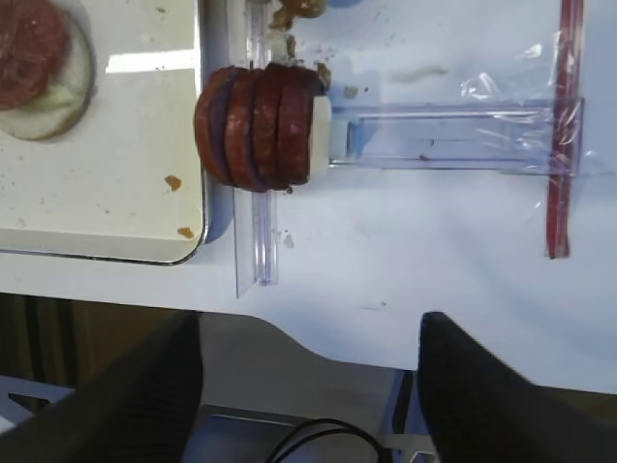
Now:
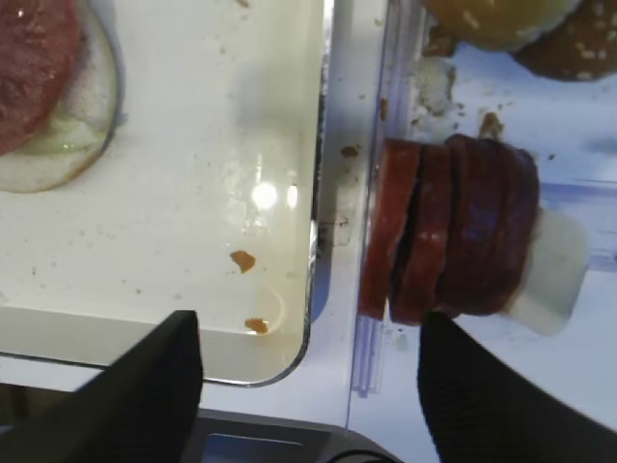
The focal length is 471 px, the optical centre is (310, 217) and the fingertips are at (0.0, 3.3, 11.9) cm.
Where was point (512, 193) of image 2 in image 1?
[288, 84]
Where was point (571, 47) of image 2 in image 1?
out of view
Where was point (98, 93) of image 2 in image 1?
[76, 71]
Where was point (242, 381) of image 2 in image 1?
[166, 260]
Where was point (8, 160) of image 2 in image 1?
[20, 114]
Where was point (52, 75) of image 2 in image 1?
[46, 58]
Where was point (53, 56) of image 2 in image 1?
[47, 47]
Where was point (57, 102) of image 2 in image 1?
[49, 74]
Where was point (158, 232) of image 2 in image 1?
[119, 167]
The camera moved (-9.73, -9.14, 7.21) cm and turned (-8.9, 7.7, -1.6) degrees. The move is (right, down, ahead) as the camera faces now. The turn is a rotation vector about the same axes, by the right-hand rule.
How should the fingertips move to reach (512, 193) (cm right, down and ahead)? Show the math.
Same point in image 1: (288, 84)
Lens distortion: small
Without the rotation = (288, 84) rotated by (8.9, -7.7, 1.6) degrees = (226, -4)
Shift in x = 226 - 512 = -286 px
Pixels from centre = 226 - 310 = -84 px
Depth = (focal length * move right - pixels from centre * move ahead) / shift = (471 * (-9.73) - (-84) * 7.21) / (-286) = (-4582.83 - (-605.64)) / (-286) = -3977.19 / (-286) = 13.9 cm
Right of the camera = (x - centre x) * depth / focal length = (512 - 310) * 13.9 / 471 = 6.0 cm
Down from the camera = (y - centre y) * depth / focal length = (193 - 217) * 13.9 / 471 = -0.7 cm
From the fingertips = (right, down, depth) - fingertips = (6.0, -0.7, 13.9) - (0.0, 3.3, 11.9) = (6.0, -4.0, 2.0) cm
Between the fingers? no
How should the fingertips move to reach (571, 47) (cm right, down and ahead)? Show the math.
Same point in image 1: out of view, so can't triangulate
Estimated depth ≈ 11.6 cm
Right of the camera = (x - centre x) * depth / focal length = (571 - 310) * 11.6 / 471 = 6.4 cm
Down from the camera = (y - centre y) * depth / focal length = (47 - 217) * 11.6 / 471 = -4.2 cm
From the fingertips = (right, down, depth) - fingertips = (6.4, -4.2, 11.6) - (0.0, 3.3, 11.9) = (6.4, -7.5, -0.3) cm
Between the fingers? no
